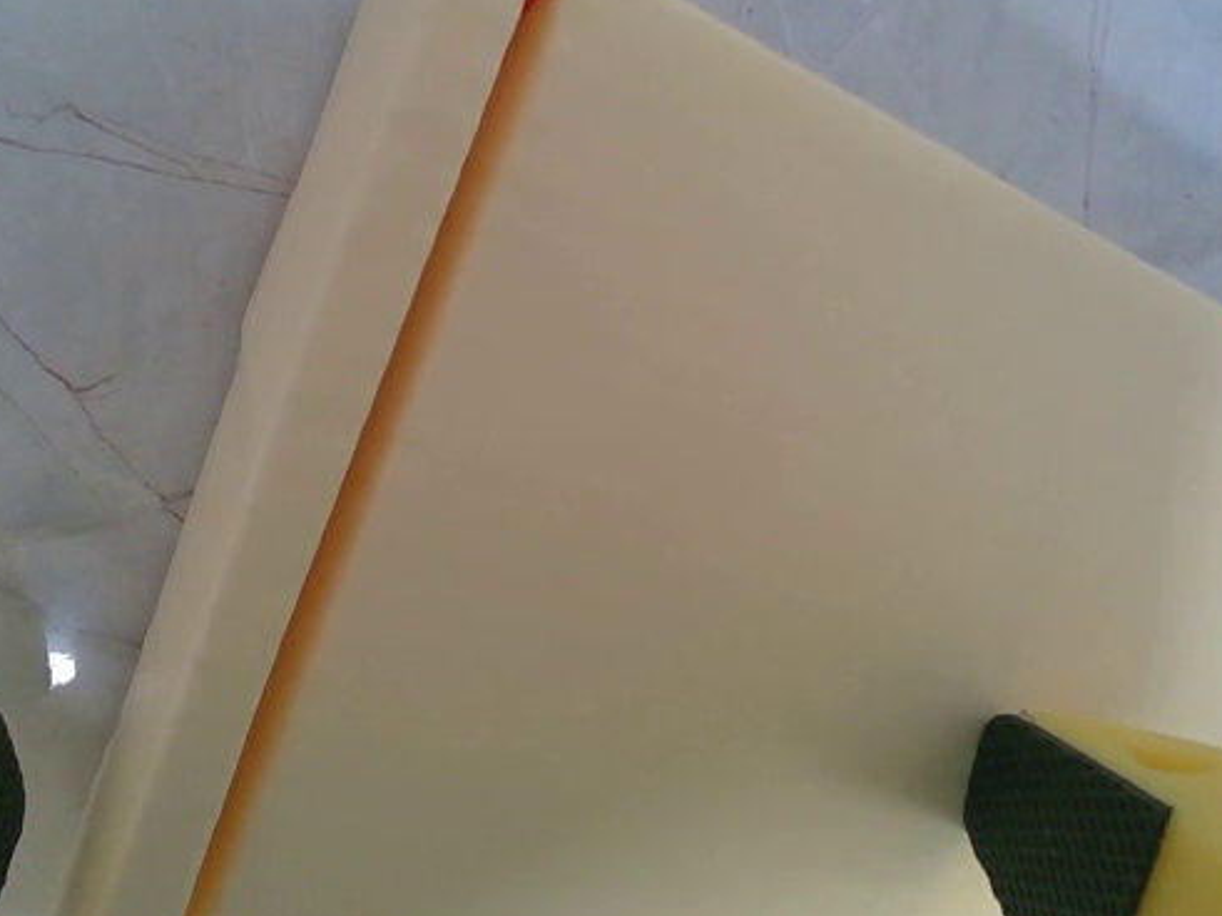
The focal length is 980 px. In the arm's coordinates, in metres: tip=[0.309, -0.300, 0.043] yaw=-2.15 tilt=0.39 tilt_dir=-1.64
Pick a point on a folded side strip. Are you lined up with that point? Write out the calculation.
Folded side strip: at (329, 394)
Where the gripper would land: (494, 763)
Gap right in the picture ≈ -0.014 m
Gap up in the picture ≈ 0.040 m
Picture right, in the arm's axes = (cos(yaw), sin(yaw)) = (cos(-2.15), sin(-2.15)) = (-0.547, -0.837)
Picture up, in the arm's axes = (-sin(yaw), cos(yaw)) = (0.837, -0.547)
Move = gap right · picture right + gap up · picture up = -0.014 · (-0.547, -0.837) + 0.040 · (0.837, -0.547) = (0.041, -0.010) m
Target = tip + move = (0.309, -0.300) + (0.041, -0.010) = (0.350, -0.310) m
Distance to move = √(0.041² + (-0.010)²) = 0.042 m
Lined up (within 0.02 m)? 0.042 ≥ 0.02, so no
